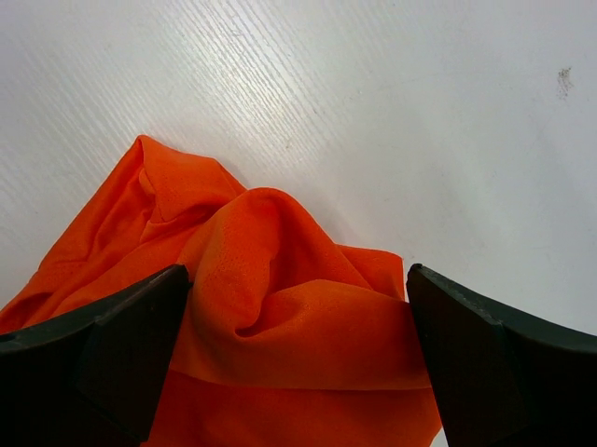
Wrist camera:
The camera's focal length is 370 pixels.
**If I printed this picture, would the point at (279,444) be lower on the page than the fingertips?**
yes

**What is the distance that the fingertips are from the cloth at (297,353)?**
approximately 3.6 cm

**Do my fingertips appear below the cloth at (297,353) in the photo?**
no

